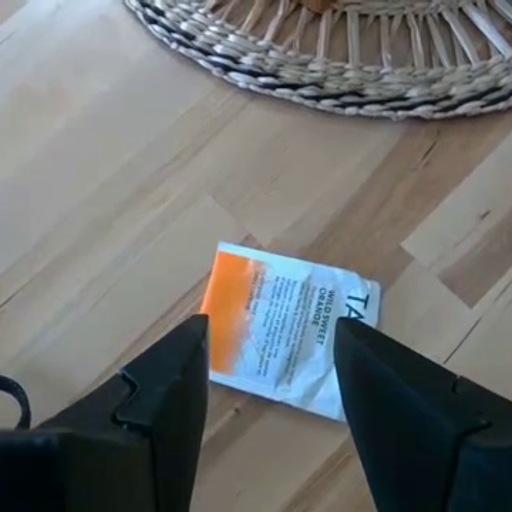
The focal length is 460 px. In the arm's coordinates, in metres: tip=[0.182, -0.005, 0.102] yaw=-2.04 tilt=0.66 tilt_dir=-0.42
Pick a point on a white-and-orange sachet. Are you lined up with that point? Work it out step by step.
White-and-orange sachet: at (285, 334)
Spot straight below the gripper: (269, 372)
Gap right in the picture: about 0.008 m
Gap up in the picture: about 0.016 m
Picture right, in the arm's axes = (cos(yaw), sin(yaw)) = (cos(-2.04), sin(-2.04)) = (-0.452, -0.892)
Picture up, in the arm's axes = (-sin(yaw), cos(yaw)) = (0.892, -0.452)
Move = gap right * picture right + gap up * picture up = 0.008 * (-0.452, -0.892) + 0.016 * (0.892, -0.452) = (0.011, -0.014) m
Goal = tip + move = (0.182, -0.005) + (0.011, -0.014) = (0.193, -0.019) m
Distance to move = sqrt(0.011^2 + (-0.014)^2) = 0.018 m
Lined up (within 0.02 m)? 0.018 < 0.02, so yes
